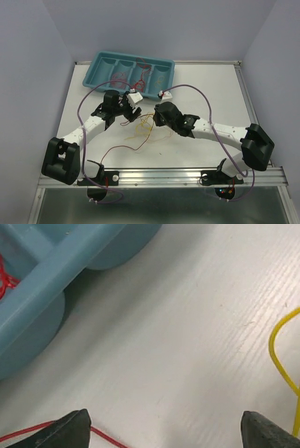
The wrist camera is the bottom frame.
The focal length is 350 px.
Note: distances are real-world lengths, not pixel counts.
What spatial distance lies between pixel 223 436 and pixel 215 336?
0.248ft

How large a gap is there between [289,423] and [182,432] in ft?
0.251

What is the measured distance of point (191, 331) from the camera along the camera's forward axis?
0.267 m

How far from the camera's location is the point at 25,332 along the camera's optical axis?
24.5cm

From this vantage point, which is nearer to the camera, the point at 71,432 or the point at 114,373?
the point at 71,432

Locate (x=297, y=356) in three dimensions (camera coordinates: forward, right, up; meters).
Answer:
(0.243, 0.106, -0.014)

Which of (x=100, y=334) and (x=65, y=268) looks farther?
(x=100, y=334)

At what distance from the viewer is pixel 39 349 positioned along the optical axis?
282mm

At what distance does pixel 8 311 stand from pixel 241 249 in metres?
0.177

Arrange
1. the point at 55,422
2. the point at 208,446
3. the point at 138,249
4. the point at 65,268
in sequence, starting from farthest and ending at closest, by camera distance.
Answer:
the point at 138,249 → the point at 208,446 → the point at 65,268 → the point at 55,422

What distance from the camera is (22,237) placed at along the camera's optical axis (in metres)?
0.261

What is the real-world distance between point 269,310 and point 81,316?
14.9 centimetres

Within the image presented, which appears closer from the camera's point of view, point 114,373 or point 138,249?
point 114,373

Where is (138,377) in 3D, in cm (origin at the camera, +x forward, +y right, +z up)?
(26.6, -0.8, -3.2)

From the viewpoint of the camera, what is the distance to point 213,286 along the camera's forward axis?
0.899 feet

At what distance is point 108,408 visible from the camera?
264mm

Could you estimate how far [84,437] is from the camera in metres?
0.147

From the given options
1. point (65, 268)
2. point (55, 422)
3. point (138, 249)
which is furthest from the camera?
point (138, 249)

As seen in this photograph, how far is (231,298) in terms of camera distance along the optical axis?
0.879 ft

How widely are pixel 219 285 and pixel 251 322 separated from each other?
39mm

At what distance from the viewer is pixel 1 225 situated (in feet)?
0.860

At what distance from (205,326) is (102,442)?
0.117 m

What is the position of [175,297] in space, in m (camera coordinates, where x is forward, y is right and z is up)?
(0.279, 0.020, 0.030)
